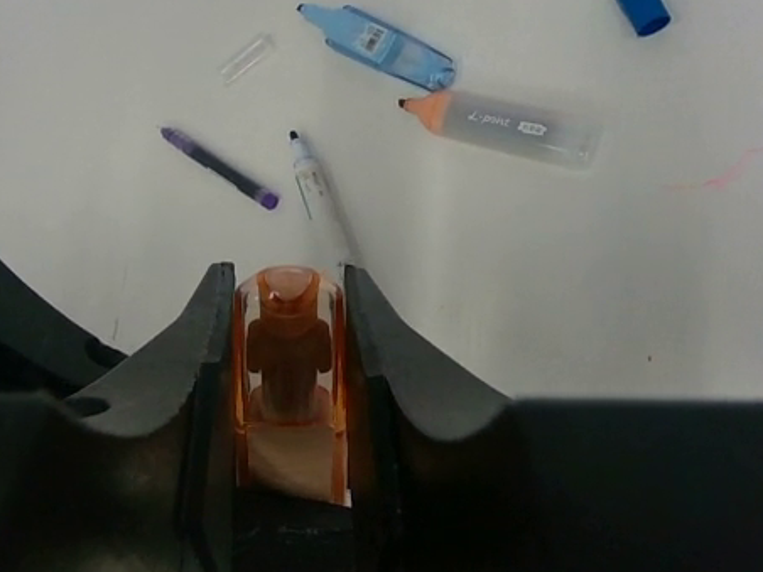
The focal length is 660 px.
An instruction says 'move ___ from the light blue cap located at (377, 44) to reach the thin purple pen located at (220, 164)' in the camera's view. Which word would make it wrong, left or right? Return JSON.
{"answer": "right"}

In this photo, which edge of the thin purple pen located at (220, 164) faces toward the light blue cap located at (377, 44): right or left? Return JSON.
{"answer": "right"}

